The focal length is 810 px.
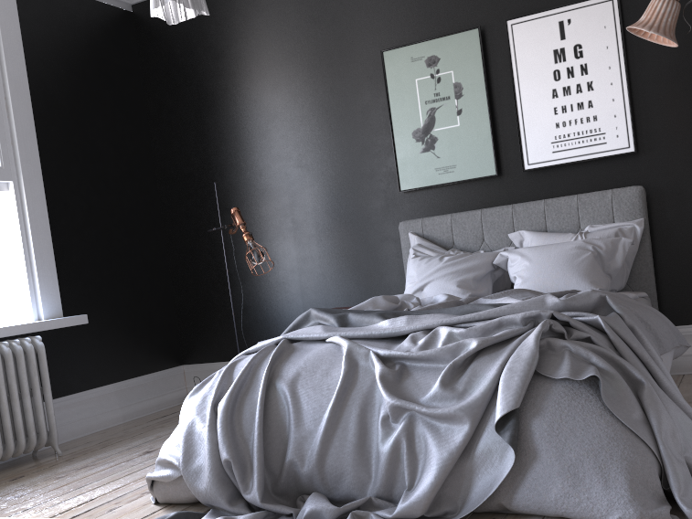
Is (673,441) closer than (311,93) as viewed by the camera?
Yes

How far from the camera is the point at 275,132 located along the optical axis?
22.1 ft

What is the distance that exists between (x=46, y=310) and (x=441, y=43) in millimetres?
3434

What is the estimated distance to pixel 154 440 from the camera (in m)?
5.57

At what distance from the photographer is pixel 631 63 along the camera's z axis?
213 inches

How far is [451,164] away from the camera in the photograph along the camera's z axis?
5.99m

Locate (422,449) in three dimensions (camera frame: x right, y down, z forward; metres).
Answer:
(0.30, 0.74, 3.12)

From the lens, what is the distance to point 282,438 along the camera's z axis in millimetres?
3470

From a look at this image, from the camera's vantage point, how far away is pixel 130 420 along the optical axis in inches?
259

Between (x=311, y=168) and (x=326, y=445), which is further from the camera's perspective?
(x=311, y=168)

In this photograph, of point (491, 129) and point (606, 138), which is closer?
point (606, 138)

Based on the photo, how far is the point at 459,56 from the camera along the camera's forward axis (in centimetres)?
592

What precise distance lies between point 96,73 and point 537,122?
3613mm

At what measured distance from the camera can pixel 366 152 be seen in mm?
6358

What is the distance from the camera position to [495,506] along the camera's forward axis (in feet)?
9.77

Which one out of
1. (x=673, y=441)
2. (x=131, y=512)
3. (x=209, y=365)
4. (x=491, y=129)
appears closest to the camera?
(x=673, y=441)

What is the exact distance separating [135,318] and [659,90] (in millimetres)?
4431

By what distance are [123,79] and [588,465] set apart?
5.62m

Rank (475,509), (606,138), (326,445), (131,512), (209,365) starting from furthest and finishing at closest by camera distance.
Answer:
(209,365) > (606,138) > (131,512) > (326,445) > (475,509)

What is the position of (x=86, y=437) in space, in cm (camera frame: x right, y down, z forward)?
(-193, 133, 610)

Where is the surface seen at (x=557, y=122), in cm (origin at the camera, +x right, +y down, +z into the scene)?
(147, -95, 561)

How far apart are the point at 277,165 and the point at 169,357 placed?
1.95m

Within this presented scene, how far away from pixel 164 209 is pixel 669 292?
4.31m
